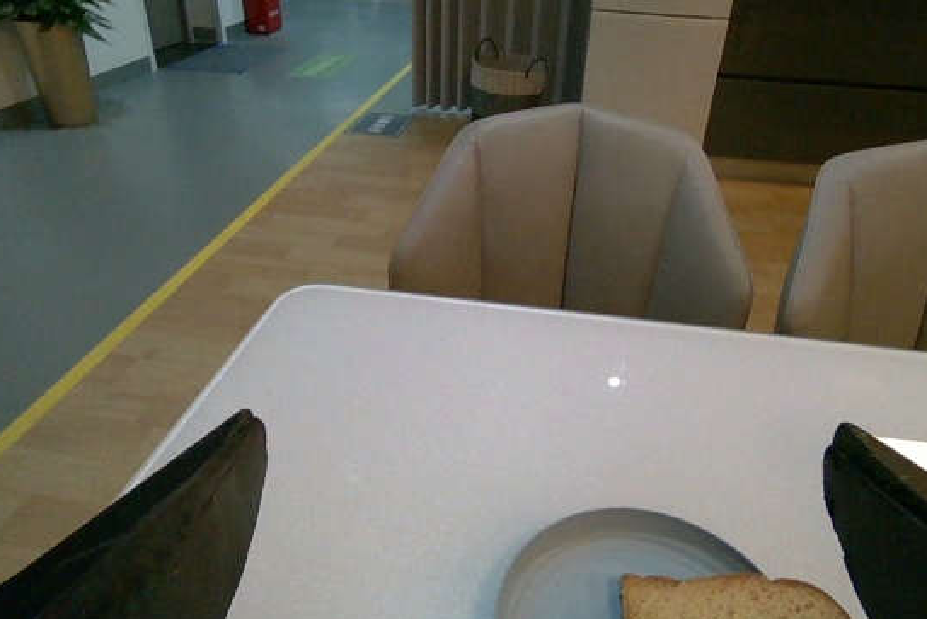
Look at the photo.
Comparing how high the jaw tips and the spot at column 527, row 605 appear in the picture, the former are higher.
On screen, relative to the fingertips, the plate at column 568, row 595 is lower.
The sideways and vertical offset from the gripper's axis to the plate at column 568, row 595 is 5.3 cm to the right and 34.7 cm down.
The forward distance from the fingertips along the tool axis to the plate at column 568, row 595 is 22.7 cm.
